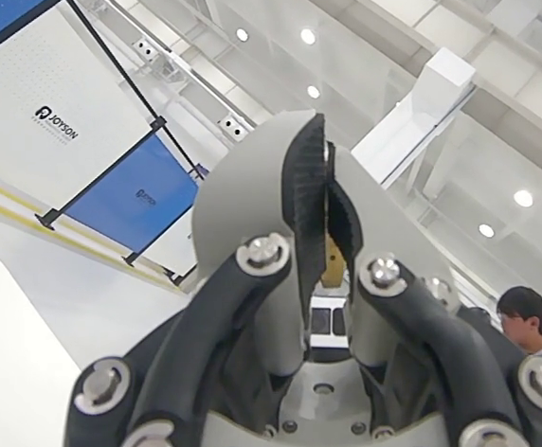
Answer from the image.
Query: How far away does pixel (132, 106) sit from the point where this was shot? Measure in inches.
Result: 131.4 inches
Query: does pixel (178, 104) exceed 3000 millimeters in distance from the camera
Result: yes
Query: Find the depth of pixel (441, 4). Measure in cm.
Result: 393.2 centimeters
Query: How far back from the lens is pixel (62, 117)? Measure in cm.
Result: 298.9 centimeters
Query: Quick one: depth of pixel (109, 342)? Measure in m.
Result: 2.876 meters
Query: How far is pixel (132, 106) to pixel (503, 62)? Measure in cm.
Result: 311.5 centimeters
